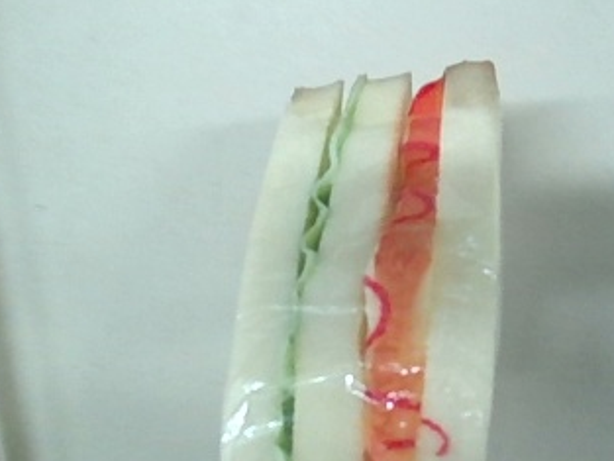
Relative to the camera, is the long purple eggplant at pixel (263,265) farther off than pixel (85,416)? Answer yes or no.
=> This photo doesn't show any long purple eggplant.
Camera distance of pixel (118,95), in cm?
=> 24.4 centimeters.
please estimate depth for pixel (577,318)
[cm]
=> 22.7 centimeters.
